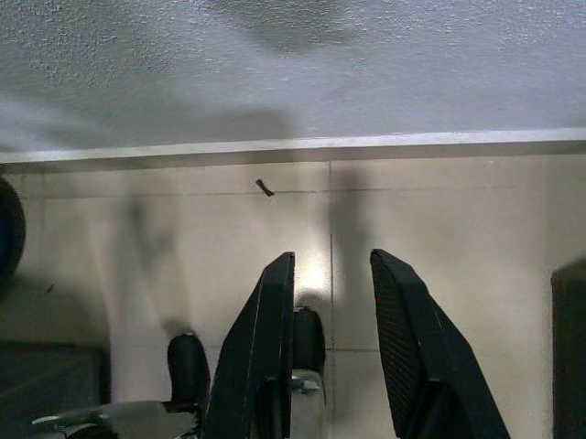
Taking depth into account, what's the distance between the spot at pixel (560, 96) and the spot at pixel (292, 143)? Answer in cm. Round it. 35cm
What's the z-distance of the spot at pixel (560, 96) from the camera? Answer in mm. 425mm
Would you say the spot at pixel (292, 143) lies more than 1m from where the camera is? no
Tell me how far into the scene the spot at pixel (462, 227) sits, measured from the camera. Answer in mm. 667mm
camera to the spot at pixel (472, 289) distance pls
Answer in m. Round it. 0.66m
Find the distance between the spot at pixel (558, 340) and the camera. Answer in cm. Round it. 64cm
